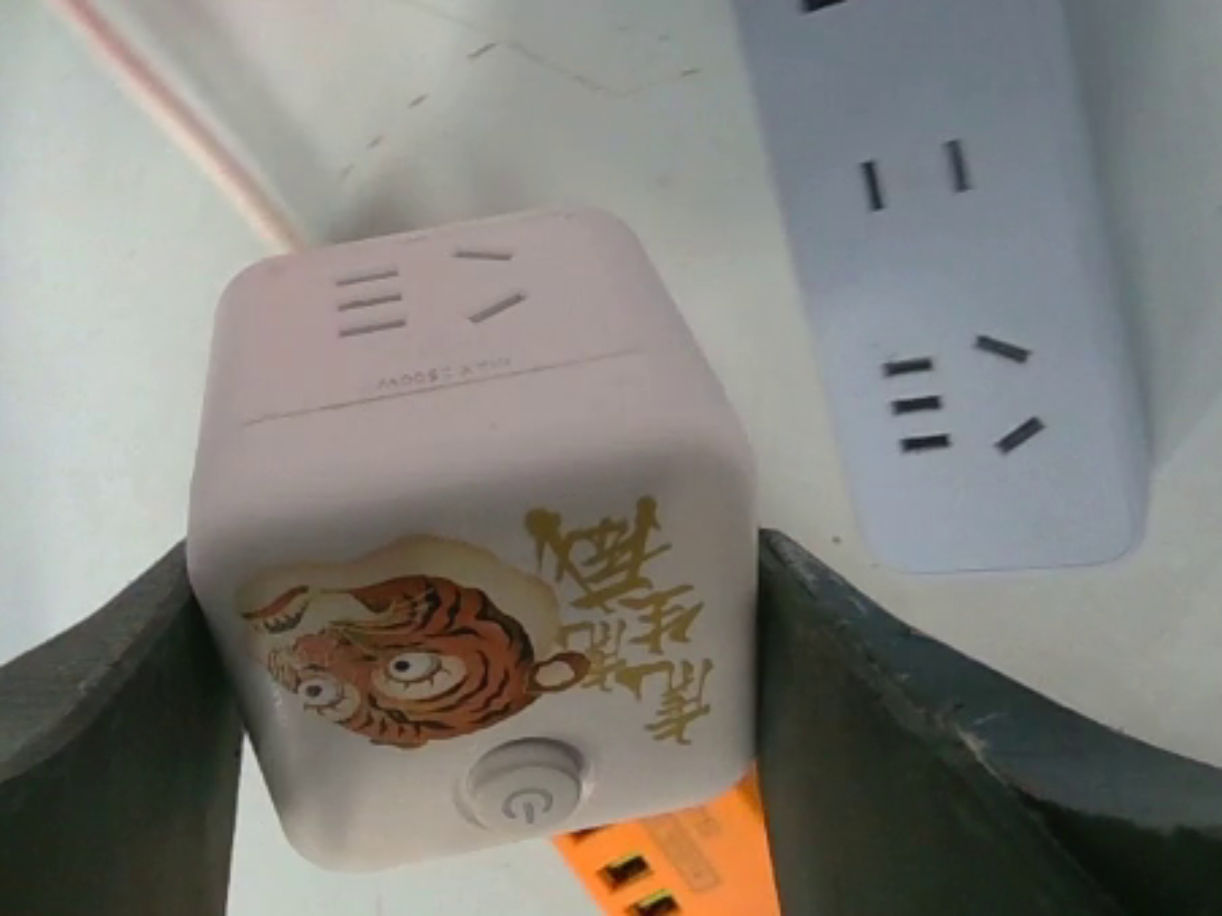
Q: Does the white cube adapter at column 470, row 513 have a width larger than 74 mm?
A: Nope
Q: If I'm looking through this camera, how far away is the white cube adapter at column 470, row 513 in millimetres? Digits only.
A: 112
